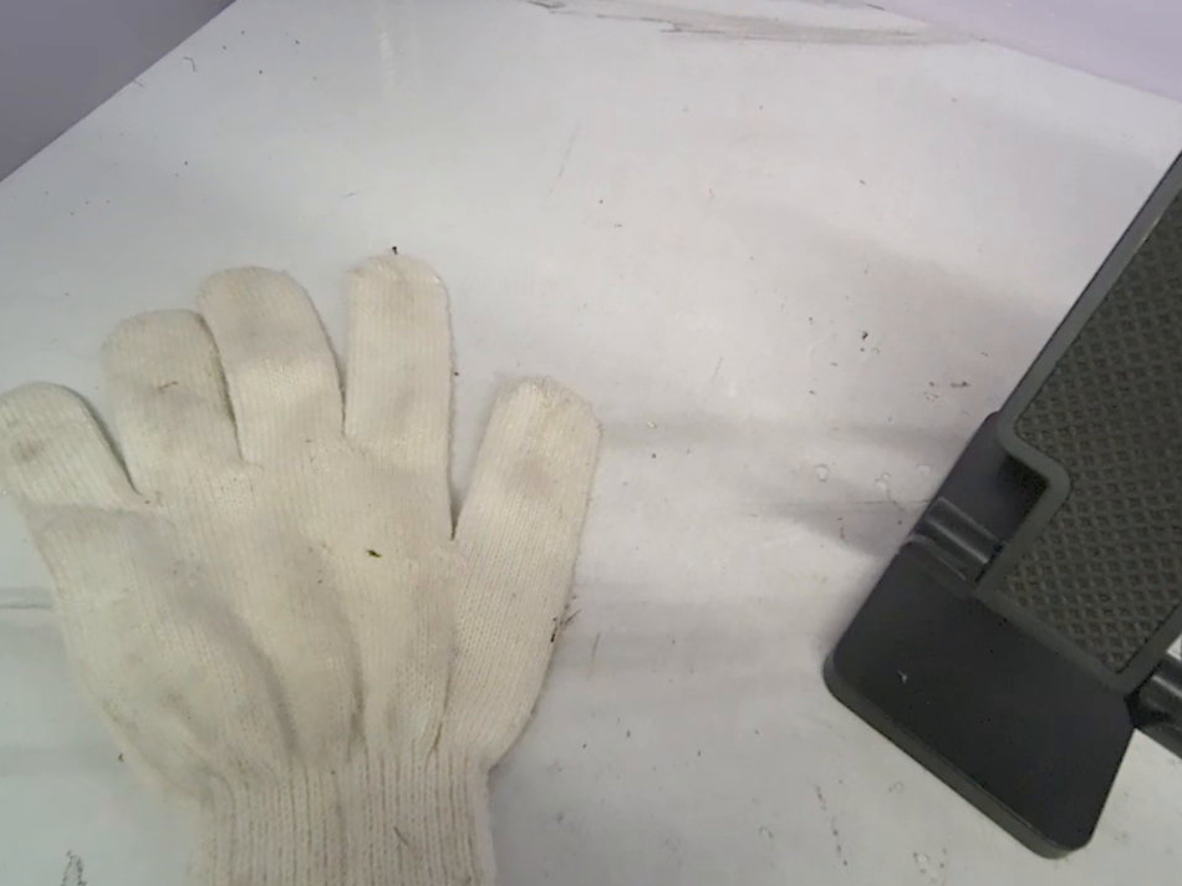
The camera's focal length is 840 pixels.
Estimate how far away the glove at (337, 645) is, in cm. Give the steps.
Actual size ~ 11.3 cm
Opposite edges: (102, 712), (574, 579)
Apparent size = sqrt((574 - 102)**2 + (712 - 579)**2) = 490 px
Depth = focal length * actual size / apparent size = 840 * 11.3 / 490 = 19.4 cm
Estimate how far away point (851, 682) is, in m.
0.213
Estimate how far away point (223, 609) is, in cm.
20.4
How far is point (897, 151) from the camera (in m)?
0.353
